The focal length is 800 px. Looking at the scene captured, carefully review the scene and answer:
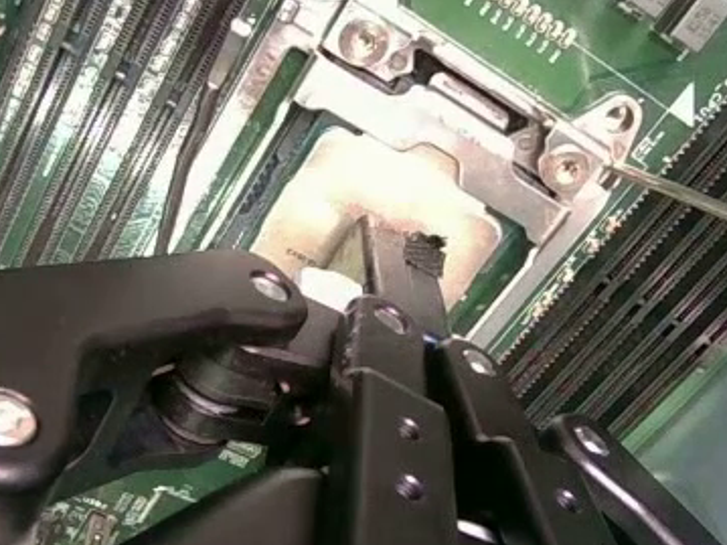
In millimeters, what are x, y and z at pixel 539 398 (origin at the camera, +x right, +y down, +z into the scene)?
(41, 30, 188)

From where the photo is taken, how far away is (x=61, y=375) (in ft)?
0.25

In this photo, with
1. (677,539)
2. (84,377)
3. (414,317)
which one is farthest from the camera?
(414,317)

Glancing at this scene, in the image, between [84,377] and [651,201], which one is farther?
[651,201]

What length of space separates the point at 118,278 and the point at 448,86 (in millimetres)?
78

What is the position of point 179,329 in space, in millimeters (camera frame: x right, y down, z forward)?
(-22, 7, 95)

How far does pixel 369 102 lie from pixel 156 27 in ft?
0.13

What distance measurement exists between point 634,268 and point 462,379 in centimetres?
7.2

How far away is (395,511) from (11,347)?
41mm

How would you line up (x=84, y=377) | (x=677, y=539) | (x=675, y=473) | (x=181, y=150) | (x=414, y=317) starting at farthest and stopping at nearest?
(x=675, y=473), (x=181, y=150), (x=414, y=317), (x=677, y=539), (x=84, y=377)

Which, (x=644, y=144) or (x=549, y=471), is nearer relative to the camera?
(x=549, y=471)

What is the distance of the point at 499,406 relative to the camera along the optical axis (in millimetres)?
116

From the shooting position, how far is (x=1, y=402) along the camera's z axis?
6.9 centimetres

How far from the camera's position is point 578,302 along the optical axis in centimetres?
17.7

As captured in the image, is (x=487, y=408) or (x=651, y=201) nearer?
(x=487, y=408)

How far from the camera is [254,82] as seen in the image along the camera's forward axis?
149 mm

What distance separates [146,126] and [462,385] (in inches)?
3.09

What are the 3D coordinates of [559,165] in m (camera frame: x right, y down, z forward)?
(0.038, -0.020, 0.157)

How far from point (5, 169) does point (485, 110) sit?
0.09 m

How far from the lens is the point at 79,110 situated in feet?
0.49

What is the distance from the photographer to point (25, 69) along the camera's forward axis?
144 mm

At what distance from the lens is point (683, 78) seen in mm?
156

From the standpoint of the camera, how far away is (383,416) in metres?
0.09
